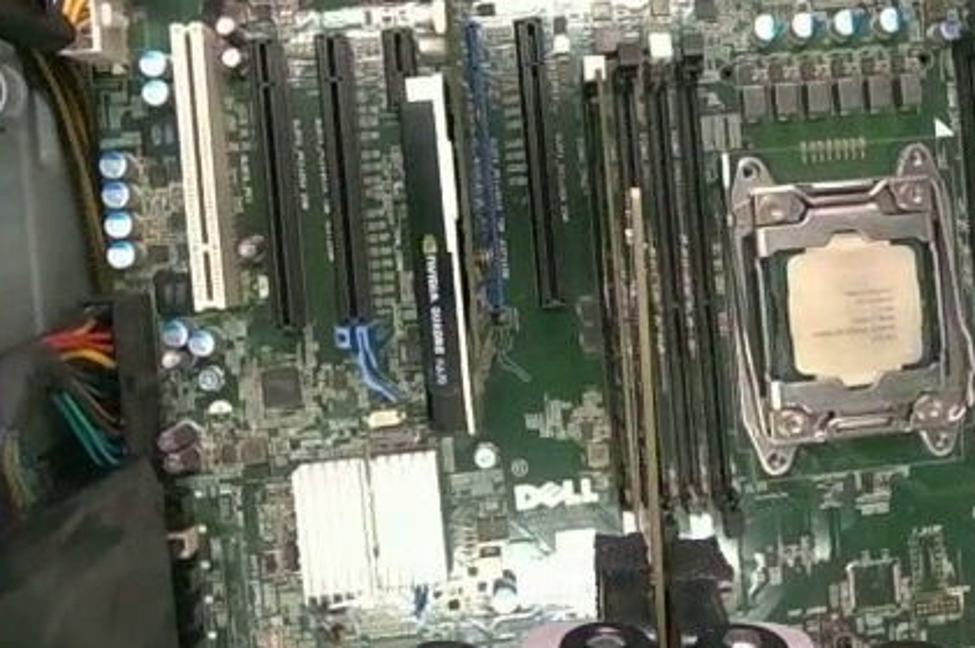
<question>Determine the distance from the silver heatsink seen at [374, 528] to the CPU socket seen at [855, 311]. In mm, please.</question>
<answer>Around 165mm, point to point.</answer>
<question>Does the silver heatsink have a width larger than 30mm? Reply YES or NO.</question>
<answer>YES.</answer>
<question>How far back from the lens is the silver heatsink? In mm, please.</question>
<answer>That's 279mm.</answer>
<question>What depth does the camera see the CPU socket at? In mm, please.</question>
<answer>About 293mm.</answer>
